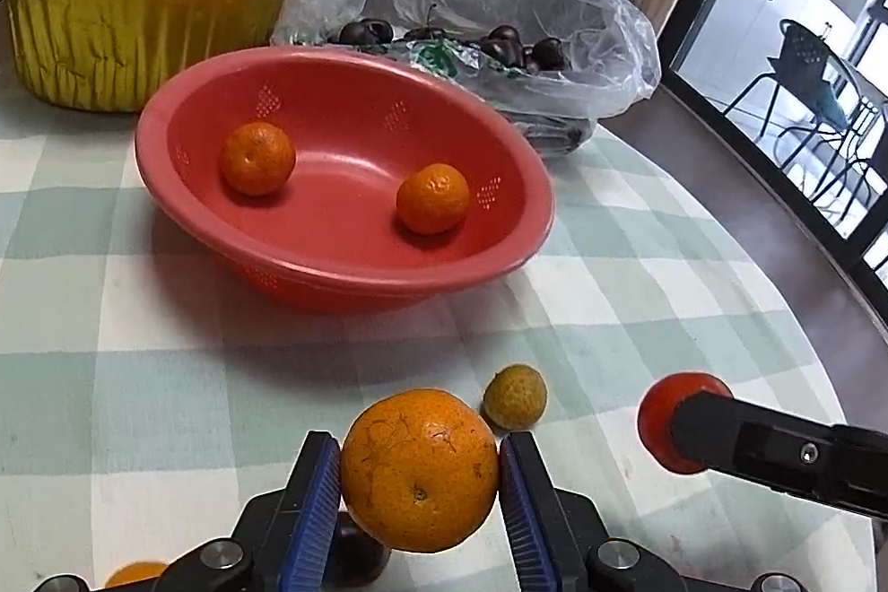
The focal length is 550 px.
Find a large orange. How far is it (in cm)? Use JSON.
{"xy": [417, 460], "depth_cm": 11.3}
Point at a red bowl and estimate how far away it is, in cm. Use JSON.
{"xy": [368, 108], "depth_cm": 31.8}
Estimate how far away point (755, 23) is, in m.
2.33
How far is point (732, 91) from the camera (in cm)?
253.1
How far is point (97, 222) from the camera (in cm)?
24.0
